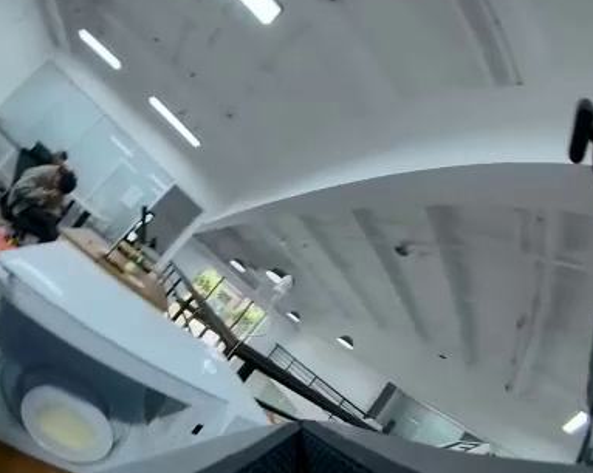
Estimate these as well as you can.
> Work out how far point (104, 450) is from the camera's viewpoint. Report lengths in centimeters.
19.5 centimeters
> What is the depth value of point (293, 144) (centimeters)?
397.2 centimeters
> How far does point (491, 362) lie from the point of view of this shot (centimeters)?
368.8 centimeters
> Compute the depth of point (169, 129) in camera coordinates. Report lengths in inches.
190.1 inches
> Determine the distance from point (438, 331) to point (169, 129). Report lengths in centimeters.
745.2 centimeters
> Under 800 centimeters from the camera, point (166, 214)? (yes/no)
yes
